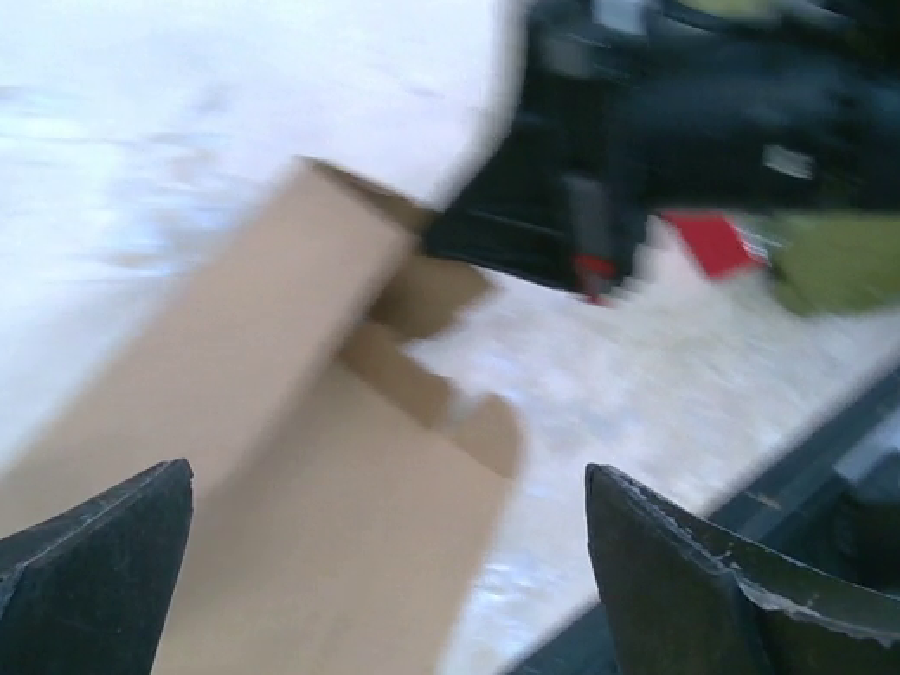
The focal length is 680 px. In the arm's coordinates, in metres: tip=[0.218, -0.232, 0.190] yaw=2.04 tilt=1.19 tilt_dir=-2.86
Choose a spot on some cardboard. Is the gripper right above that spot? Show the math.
Cardboard: at (348, 502)
Going straight down, the gripper lands at: (232, 527)
Error right in the picture ~ 0.055 m
Error up in the picture ~ 0.014 m
Picture right, in the arm's axes = (cos(yaw), sin(yaw)) = (cos(2.04), sin(2.04)) = (-0.452, 0.892)
Picture up, in the arm's axes = (-sin(yaw), cos(yaw)) = (-0.892, -0.452)
Move = error right * picture right + error up * picture up = 0.055 * (-0.452, 0.892) + 0.014 * (-0.892, -0.452) = (-0.037, 0.043) m
Target = tip + move = (0.218, -0.232) + (-0.037, 0.043) = (0.181, -0.189) m
Distance to move = sqrt((-0.037)**2 + 0.043**2) = 0.057 m
Lined up (within 0.02 m)? 0.057 >= 0.02, so no
